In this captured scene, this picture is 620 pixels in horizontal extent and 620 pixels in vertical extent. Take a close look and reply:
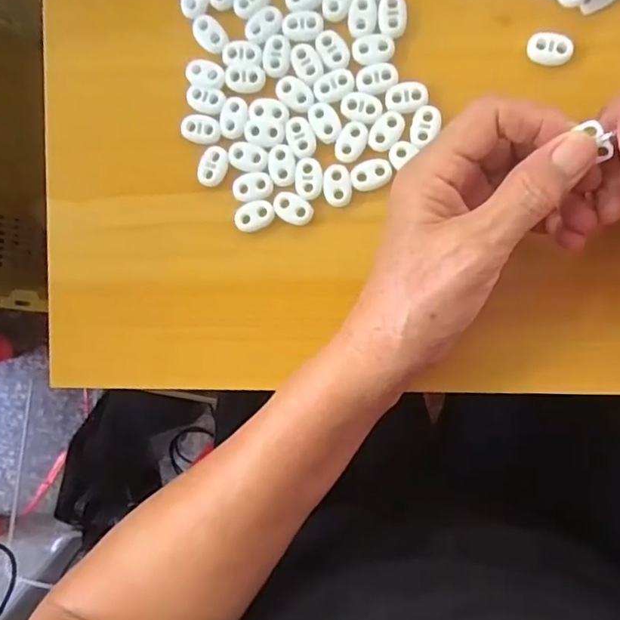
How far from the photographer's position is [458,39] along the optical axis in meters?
0.291

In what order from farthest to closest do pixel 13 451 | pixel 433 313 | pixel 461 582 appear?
pixel 13 451, pixel 461 582, pixel 433 313

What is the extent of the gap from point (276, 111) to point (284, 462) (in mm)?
187

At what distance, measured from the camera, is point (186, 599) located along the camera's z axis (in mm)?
259

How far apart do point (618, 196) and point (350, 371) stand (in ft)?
0.456

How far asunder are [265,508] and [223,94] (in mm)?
222

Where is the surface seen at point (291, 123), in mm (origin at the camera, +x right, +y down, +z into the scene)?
(-10, -102, 299)

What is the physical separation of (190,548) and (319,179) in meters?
0.201

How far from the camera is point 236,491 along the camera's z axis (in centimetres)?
26.4

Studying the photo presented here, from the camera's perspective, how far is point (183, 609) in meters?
0.260

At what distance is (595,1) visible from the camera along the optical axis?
281 millimetres

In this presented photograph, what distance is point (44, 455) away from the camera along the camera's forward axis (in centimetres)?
89.4

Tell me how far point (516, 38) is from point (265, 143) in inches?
5.65

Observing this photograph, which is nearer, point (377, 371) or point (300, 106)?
point (377, 371)

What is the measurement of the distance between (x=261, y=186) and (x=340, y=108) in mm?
60

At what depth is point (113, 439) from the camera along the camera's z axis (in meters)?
0.828

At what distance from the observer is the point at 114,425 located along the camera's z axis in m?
0.832

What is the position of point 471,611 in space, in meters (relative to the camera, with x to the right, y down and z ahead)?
(0.077, 0.143, 0.257)

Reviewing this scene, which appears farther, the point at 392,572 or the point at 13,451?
the point at 13,451

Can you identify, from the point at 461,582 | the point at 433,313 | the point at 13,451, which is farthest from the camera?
the point at 13,451

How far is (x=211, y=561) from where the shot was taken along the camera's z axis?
0.859 ft

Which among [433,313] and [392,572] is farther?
[392,572]

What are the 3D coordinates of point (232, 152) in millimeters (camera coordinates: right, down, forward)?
(-43, -88, 302)
